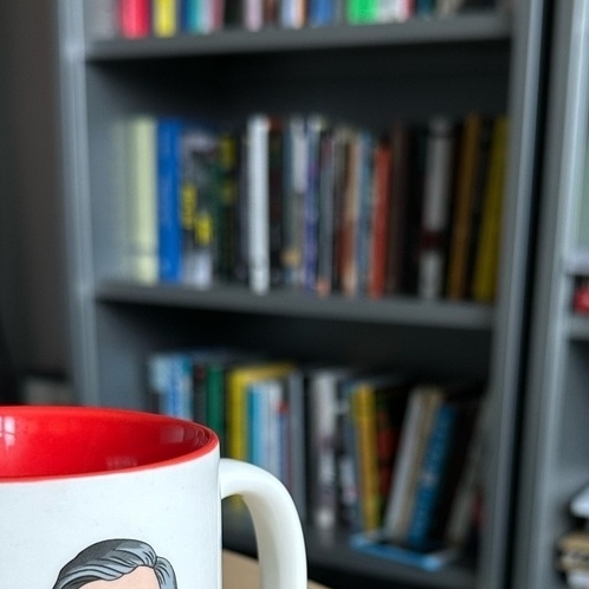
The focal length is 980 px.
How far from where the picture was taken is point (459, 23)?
4.17ft

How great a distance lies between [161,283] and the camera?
1.58m

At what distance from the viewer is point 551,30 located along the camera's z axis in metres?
1.23

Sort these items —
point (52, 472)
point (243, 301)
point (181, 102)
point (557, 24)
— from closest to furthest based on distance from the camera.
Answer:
1. point (52, 472)
2. point (557, 24)
3. point (243, 301)
4. point (181, 102)

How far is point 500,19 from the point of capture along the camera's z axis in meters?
1.24

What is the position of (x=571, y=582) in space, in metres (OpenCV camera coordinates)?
(0.38, 0.39, 1.29)

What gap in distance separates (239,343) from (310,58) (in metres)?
0.55

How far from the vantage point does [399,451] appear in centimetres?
152

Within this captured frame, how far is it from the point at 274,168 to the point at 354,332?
1.30 feet

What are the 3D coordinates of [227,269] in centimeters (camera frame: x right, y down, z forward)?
(-11, -4, 161)

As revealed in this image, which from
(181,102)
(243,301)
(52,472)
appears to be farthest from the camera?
(181,102)

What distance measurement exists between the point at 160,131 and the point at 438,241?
1.67 feet

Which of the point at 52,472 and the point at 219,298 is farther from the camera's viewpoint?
the point at 219,298

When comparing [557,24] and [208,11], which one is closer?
[557,24]

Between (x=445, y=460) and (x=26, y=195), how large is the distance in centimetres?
114

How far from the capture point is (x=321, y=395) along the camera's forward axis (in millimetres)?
1553

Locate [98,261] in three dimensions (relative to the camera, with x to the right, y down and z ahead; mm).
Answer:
(-316, -51, 1621)

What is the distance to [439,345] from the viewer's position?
5.61 feet

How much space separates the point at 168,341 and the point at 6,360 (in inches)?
19.0

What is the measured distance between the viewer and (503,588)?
1.33 m

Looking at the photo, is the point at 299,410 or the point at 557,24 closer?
the point at 557,24

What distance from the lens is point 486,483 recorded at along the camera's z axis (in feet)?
4.25

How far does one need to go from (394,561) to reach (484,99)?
76cm
